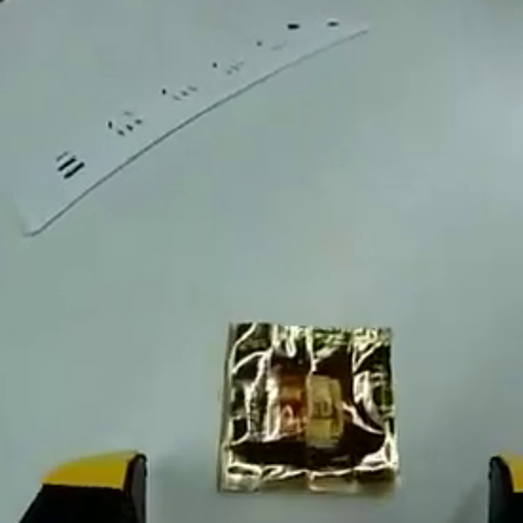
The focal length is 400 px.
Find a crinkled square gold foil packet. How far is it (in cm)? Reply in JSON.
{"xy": [307, 398], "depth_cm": 14.2}
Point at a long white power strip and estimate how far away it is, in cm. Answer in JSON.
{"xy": [59, 175], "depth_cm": 19.2}
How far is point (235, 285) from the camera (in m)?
0.165
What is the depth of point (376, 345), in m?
0.154
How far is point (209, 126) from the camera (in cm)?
21.3
